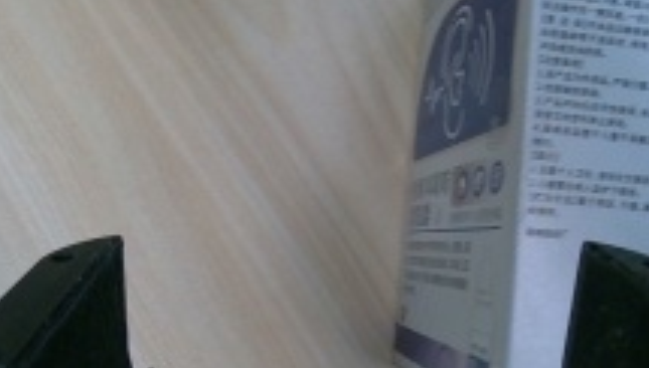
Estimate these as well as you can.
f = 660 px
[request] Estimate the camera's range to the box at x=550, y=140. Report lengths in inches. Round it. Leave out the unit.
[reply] 6
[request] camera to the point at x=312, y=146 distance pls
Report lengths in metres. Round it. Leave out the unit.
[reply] 0.22
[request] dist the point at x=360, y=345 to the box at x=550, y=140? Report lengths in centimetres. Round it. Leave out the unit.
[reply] 11
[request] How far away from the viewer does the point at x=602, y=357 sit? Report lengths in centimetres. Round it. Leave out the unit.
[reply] 9
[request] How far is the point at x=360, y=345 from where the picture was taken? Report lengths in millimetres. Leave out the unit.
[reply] 222
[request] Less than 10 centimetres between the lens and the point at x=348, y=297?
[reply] Nope
